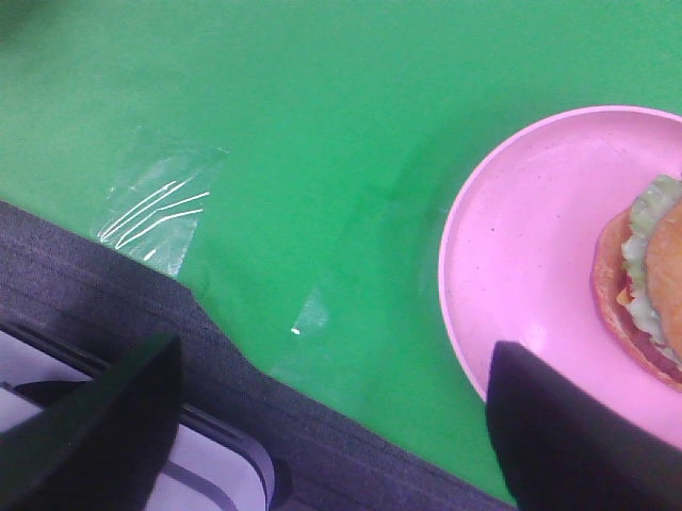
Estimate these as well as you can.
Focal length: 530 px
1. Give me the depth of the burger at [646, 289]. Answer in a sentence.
It's about 257 mm away.
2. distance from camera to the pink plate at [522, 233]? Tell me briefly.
Close to 314 mm.
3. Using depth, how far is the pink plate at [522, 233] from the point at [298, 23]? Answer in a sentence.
That's roughly 194 mm.
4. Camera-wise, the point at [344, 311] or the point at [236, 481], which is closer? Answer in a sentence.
The point at [344, 311] is closer.
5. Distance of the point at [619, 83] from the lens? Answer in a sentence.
I'd estimate 338 mm.
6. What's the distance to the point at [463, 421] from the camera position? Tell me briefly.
Somewhere near 307 mm.
